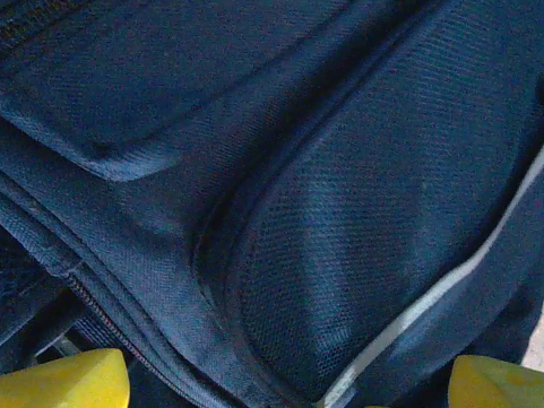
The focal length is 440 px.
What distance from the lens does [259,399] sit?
0.154 m

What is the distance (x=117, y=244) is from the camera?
0.111m

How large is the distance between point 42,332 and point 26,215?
4.6cm

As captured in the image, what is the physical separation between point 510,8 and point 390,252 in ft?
0.398

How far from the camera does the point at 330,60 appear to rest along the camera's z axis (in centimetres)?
13.6

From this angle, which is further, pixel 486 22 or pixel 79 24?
pixel 486 22

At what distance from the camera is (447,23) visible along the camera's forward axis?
15.6 cm

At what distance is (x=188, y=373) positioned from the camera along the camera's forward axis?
5.31 inches

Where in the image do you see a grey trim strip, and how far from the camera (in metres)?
(463, 272), 0.188 metres

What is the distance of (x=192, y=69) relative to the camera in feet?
0.373

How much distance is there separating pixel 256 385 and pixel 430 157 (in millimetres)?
101

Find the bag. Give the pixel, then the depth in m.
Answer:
[372, 205], 0.145 m

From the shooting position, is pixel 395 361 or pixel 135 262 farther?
pixel 395 361

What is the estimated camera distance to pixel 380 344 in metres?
0.168

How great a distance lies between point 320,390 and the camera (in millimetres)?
157

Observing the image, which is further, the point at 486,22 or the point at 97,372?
the point at 486,22

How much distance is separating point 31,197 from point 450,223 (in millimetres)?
148

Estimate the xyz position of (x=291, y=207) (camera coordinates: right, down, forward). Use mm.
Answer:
(6, 1, 126)

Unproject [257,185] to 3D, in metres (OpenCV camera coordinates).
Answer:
(-0.004, -0.005, 0.122)
